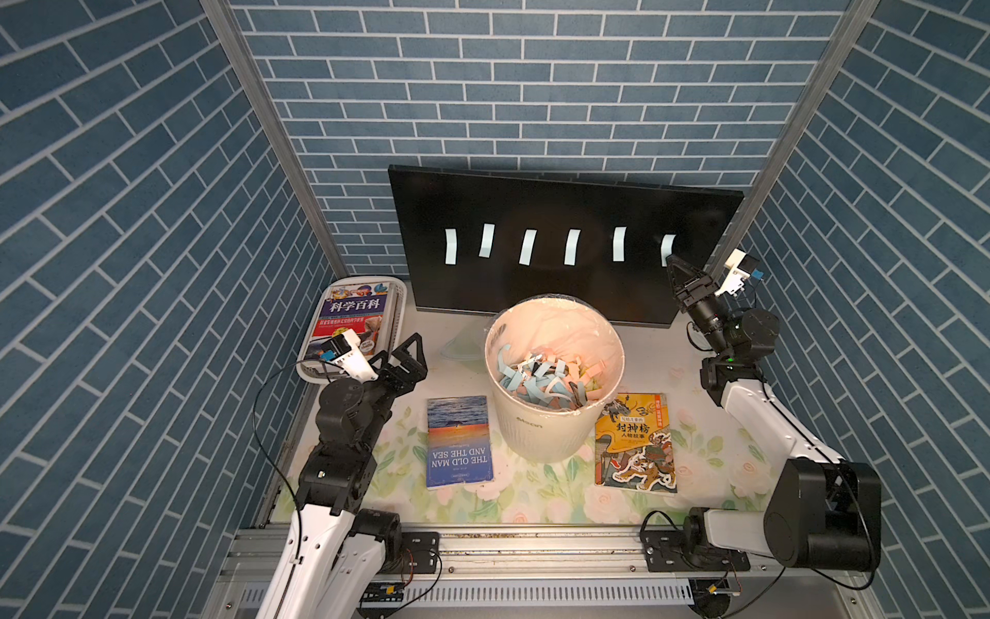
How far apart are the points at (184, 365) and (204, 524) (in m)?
0.29
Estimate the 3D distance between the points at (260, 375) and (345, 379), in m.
0.45
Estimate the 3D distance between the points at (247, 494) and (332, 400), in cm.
51.6
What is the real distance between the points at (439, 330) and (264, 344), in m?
0.42
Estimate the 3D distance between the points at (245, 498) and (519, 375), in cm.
62.7
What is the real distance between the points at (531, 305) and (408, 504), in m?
0.50
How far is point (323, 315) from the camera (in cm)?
99.2
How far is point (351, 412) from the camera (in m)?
0.49
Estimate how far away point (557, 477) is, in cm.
84.7
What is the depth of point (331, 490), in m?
0.49
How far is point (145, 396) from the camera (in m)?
0.58
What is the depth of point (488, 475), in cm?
83.9
